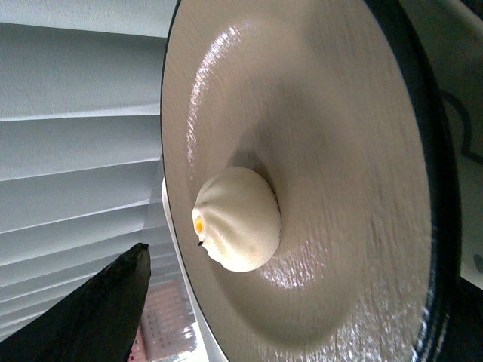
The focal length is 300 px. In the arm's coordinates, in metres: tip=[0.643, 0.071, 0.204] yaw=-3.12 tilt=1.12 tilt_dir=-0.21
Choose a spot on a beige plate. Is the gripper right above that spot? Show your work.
Beige plate: at (284, 90)
Spot straight below the gripper: (336, 234)
Gap right in the image ≈ -0.037 m
Gap up in the image ≈ 0.052 m
Image right, in the arm's axes = (cos(yaw), sin(yaw)) = (cos(-3.12), sin(-3.12)) = (-1.000, -0.022)
Image up, in the arm's axes = (-sin(yaw), cos(yaw)) = (0.022, -1.000)
Move = gap right × image right + gap up × image up = -0.037 × (-1.000, -0.022) + 0.052 × (0.022, -1.000) = (0.038, -0.051) m
Target = tip + move = (0.643, 0.071) + (0.038, -0.051) = (0.681, 0.020) m
Distance to move = √(0.038² + (-0.051)²) = 0.064 m
Lined up (within 0.02 m)? 0.064 ≥ 0.02, so no
